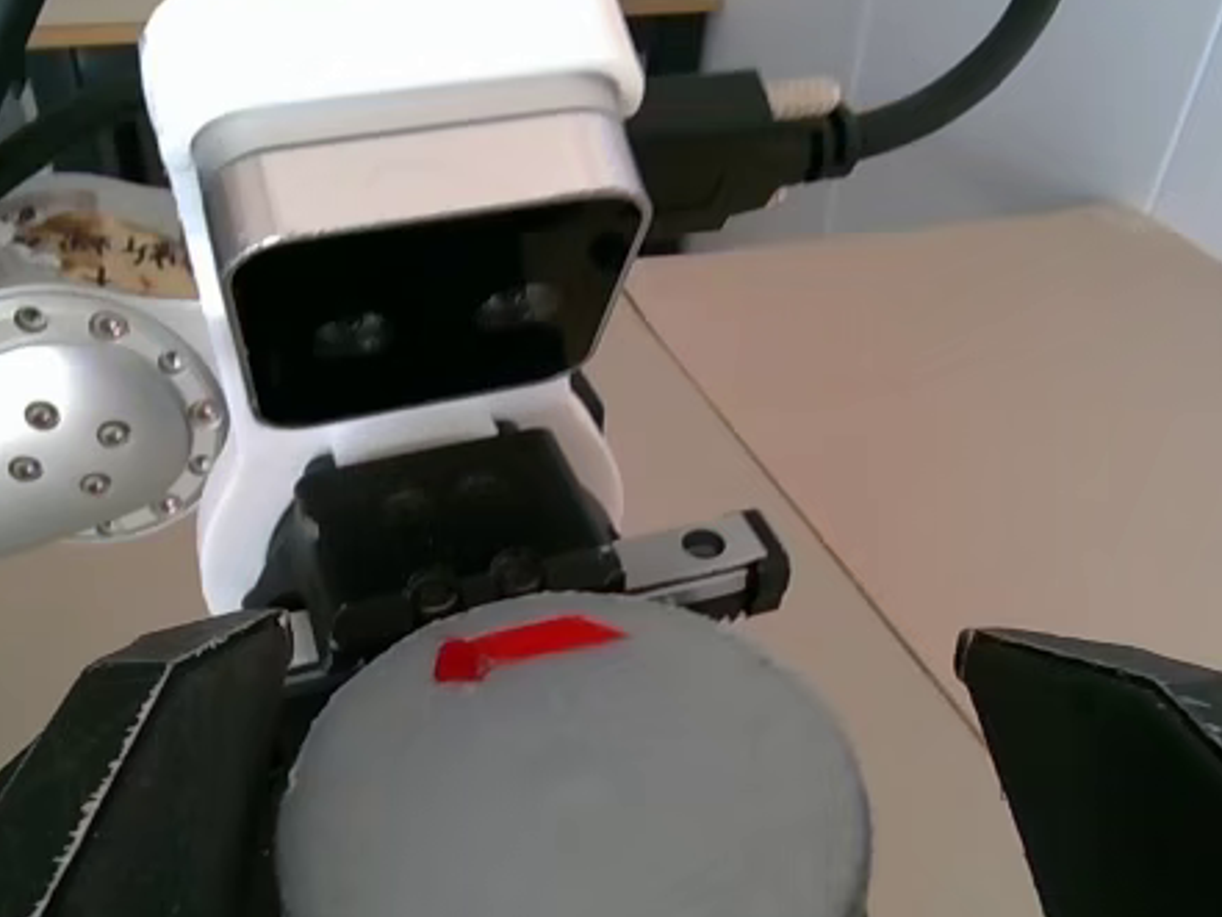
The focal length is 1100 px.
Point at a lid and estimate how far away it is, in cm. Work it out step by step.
Pixel: (572, 835)
Opposite edges: (276, 847), (862, 913)
Span in pixels = √((862 - 276)² + (913 - 847)²) = 590 px
Actual span ≈ 4.5 cm
Depth = focal length · actual span / span in pixels = 1100 · 4.5 / 590 = 8.4 cm
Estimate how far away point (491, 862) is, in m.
0.080
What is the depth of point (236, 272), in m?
0.099
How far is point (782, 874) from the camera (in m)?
0.080
